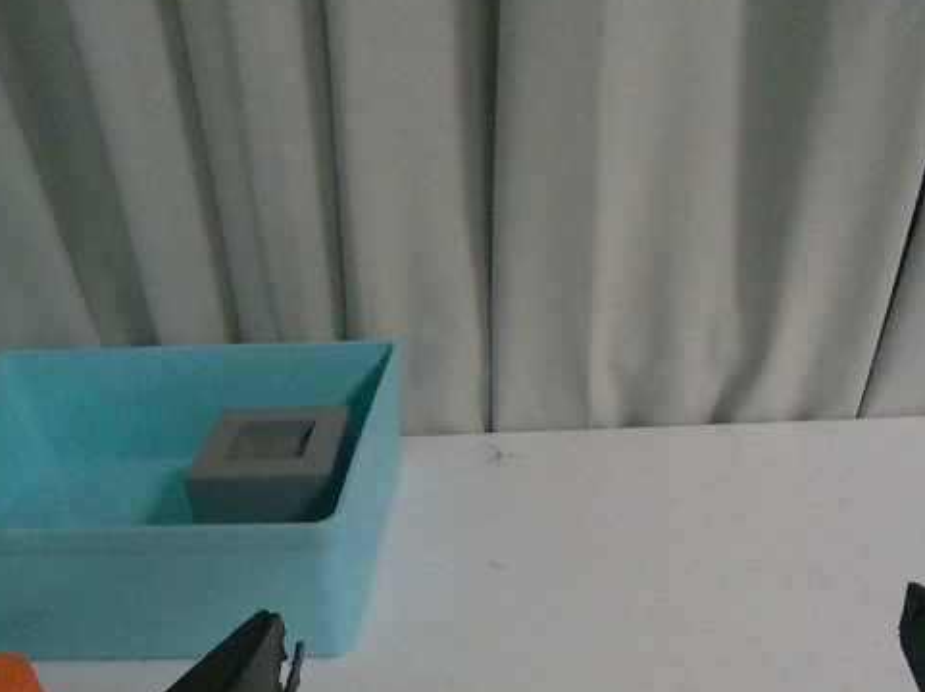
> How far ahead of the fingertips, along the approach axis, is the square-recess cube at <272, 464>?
33.1 centimetres
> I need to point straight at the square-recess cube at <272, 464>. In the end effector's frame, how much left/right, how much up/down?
15.2 centimetres left, 18.0 centimetres down
